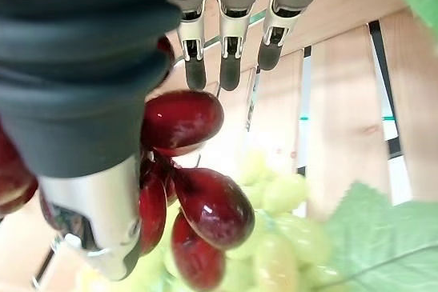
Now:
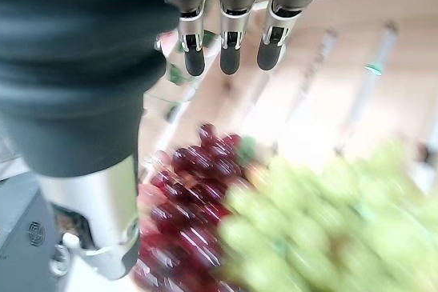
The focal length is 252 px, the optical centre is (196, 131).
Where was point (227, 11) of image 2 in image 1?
on the gripper
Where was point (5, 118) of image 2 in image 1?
on the gripper
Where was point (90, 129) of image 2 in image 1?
on the gripper
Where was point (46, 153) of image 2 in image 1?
on the gripper
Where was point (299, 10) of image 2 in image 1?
on the gripper
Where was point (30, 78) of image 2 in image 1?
on the gripper
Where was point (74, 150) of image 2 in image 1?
on the gripper
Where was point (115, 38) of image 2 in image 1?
on the gripper
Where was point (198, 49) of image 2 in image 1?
on the gripper
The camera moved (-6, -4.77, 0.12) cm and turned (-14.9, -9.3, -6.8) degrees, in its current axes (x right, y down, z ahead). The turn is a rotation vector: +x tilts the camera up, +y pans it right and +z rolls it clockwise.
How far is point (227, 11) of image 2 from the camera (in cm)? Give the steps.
Same point in image 1: it moves with the camera, so can't triangulate
Estimated depth ~ 14.2 cm
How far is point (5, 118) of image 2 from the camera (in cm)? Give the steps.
Same point in image 1: it moves with the camera, so can't triangulate
Estimated depth ~ 5.6 cm
